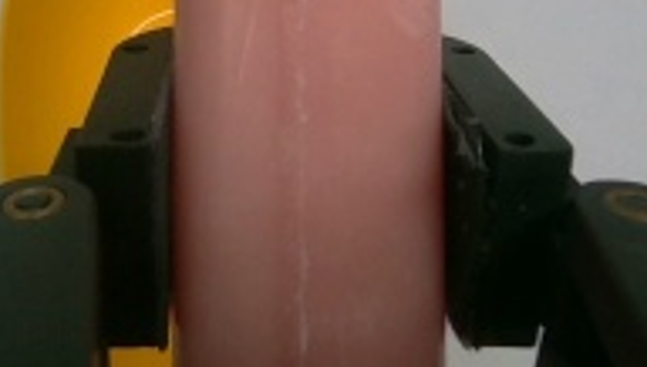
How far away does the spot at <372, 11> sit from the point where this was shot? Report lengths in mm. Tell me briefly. Approximately 70 mm.
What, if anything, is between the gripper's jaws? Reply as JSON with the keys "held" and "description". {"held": true, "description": "smooth pink cylindrical object with a seam running along it"}
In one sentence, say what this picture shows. A close-up shows the black jaws of a gripper on either side of a smooth, pink, rounded object.
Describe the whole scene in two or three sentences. A long pink object with a pale seam line runs from top to bottom through the middle of the view, with a black gripper jaw on each side. Behind it, a bright yellow-orange curved shape is visible on the left. The background on the right is plain and pale grey.
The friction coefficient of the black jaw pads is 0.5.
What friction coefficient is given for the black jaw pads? 0.5
